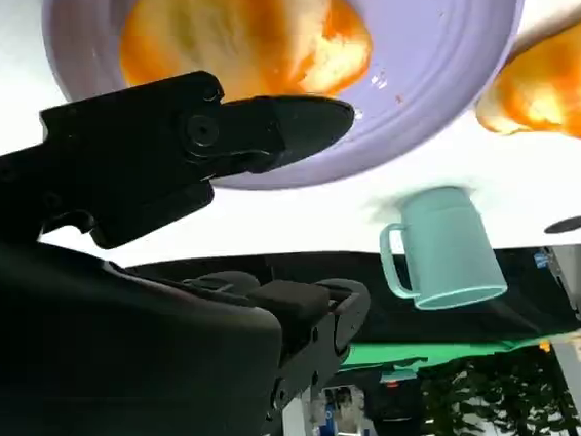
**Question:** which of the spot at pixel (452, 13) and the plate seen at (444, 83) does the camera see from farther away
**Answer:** The plate seen at (444, 83).

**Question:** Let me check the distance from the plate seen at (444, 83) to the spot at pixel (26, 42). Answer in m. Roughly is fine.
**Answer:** Approximately 0.20 meters.

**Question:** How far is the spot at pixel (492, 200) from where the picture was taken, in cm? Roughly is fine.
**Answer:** Approximately 40 centimeters.

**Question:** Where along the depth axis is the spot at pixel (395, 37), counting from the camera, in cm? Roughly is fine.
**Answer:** Approximately 19 centimeters.

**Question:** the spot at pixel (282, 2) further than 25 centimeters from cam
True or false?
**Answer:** False.

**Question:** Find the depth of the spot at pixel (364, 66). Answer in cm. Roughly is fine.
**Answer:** Approximately 17 centimeters.

